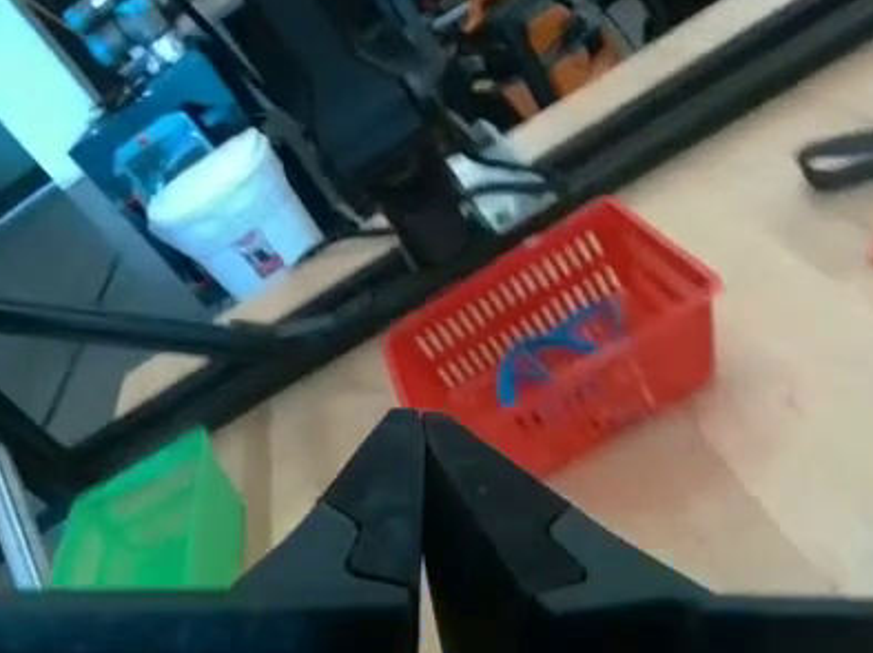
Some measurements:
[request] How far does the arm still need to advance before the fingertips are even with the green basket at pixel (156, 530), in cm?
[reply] 29.9 cm.
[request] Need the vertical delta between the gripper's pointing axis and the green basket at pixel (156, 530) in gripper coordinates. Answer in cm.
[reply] Down by 24.4 cm.
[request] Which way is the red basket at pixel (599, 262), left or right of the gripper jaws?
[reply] Right.
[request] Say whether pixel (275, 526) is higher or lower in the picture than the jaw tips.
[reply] Lower.
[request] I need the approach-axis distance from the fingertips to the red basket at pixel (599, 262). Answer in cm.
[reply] 29.6 cm.
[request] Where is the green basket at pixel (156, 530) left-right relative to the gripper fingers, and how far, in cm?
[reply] Left by 14.5 cm.
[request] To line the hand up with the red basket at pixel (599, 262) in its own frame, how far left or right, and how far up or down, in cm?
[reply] Right by 12.6 cm / down by 5.9 cm.
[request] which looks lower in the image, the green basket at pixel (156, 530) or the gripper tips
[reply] The green basket at pixel (156, 530).
